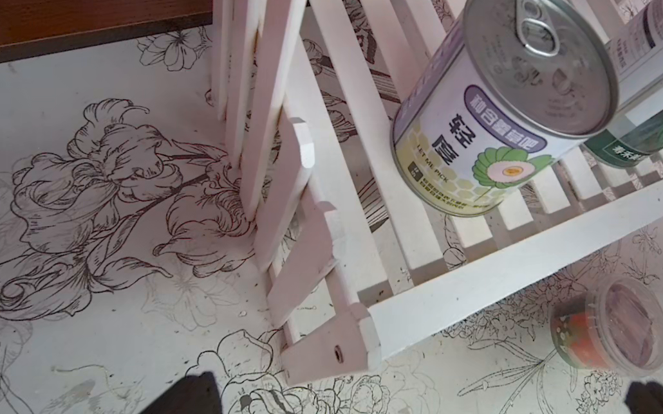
Operator: Camera-to-surface at (575, 411) range (centimeters)?
Robot: 33 centimeters
Operator: How far is the surface at (239, 400) to the surface at (356, 279) (centimeters)?
Robot: 14 centimeters
Operator: What distance separates the surface at (239, 400) from the camera (centimeters)?
Robot: 29 centimeters
Operator: Of the surface at (239, 256) and the surface at (356, 279), which lies nearer to the camera?
Robot: the surface at (356, 279)
Operator: How far is the surface at (575, 411) to the surface at (239, 256) (centimeters)?
Robot: 28 centimeters
Operator: Checking: how far is the surface at (503, 360) from my camera right now (centimeters)?
Robot: 33 centimeters
